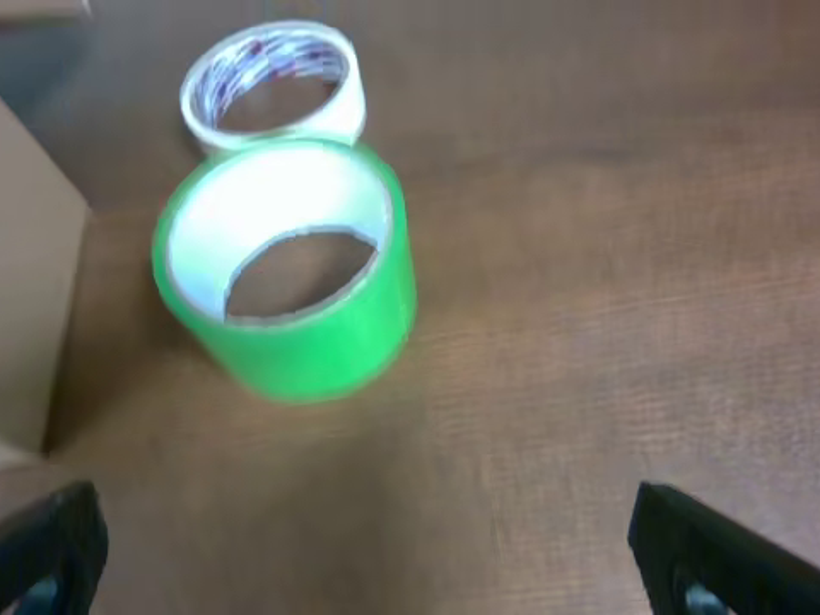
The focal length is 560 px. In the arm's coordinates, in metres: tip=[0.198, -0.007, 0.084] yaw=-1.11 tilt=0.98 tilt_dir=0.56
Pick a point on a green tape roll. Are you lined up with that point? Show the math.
Green tape roll: pixel (296, 187)
Spot straight below the gripper: (415, 570)
Offset right in the image ≈ -0.042 m
Offset up in the image ≈ 0.142 m
Image right, in the arm's axes = (cos(yaw), sin(yaw)) = (cos(-1.11), sin(-1.11)) = (0.445, -0.896)
Image up, in the arm's axes = (-sin(yaw), cos(yaw)) = (0.896, 0.445)
Move = offset right · image right + offset up · image up = -0.042 · (0.445, -0.896) + 0.142 · (0.896, 0.445) = (0.109, 0.101) m
Goal = tip + move = (0.198, -0.007) + (0.109, 0.101) = (0.307, 0.094) m
Length of the move = √(0.109² + 0.101²) = 0.149 m
Lined up (within 0.02 m)? 0.149 ≥ 0.02, so no
